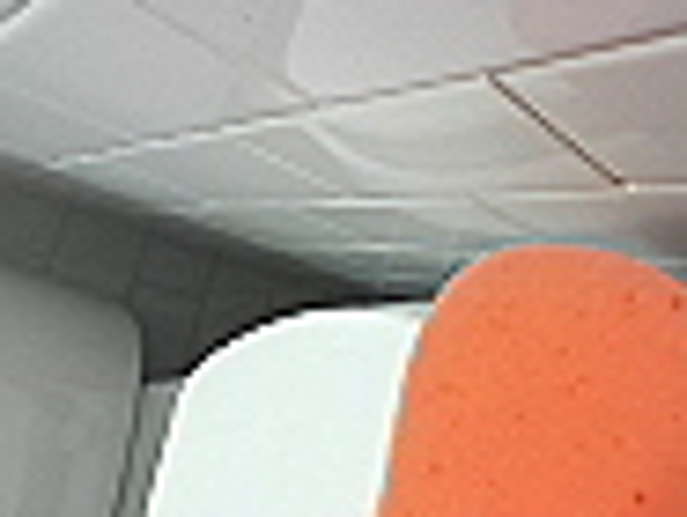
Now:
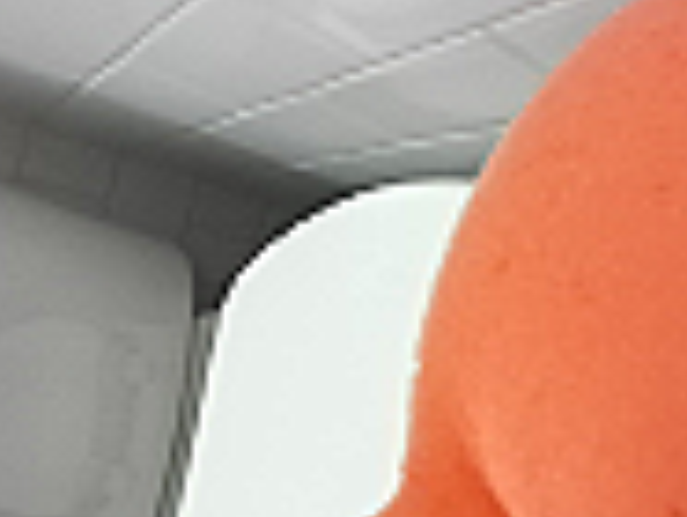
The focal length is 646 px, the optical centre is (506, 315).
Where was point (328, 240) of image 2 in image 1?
[292, 346]
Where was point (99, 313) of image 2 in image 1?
[44, 383]
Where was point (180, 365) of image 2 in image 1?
[126, 434]
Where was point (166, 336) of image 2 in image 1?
[110, 402]
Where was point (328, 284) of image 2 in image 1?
[289, 390]
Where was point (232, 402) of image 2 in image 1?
[180, 488]
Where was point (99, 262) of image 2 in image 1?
[47, 328]
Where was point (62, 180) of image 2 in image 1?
[9, 231]
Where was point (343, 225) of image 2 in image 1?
[308, 335]
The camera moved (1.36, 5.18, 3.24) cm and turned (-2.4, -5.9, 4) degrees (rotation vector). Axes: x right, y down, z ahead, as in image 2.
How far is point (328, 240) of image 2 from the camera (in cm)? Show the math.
In image 1: (292, 346)
Lens distortion: small
With the camera's turn undone = (292, 346) rotated by (2.4, 5.9, -4) degrees = (366, 331)
Disparity in y = 331 - 240 = 91 px
Pixels from centre = 331 - 315 = 16 px
Depth = (focal length × move down - pixels from centre × move ahead) / disparity = (646 × 5.18 - 16 × 3.24) / 91 = (3346.28 - 51.84) / 91 = 3294.44 / 91 = 36.2 cm
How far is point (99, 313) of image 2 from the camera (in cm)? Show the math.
In image 1: (44, 383)
Lens distortion: small
With the camera's turn undone = (44, 383) rotated by (2.4, 5.9, -4) degrees = (144, 380)
Disparity in y = 380 - 313 = 67 px
Pixels from centre = 380 - 315 = 65 px
Depth = (focal length × move down - pixels from centre × move ahead) / disparity = (646 × 5.18 - 65 × 3.24) / 67 = (3346.28 - 210.6) / 67 = 3135.68 / 67 = 46.8 cm
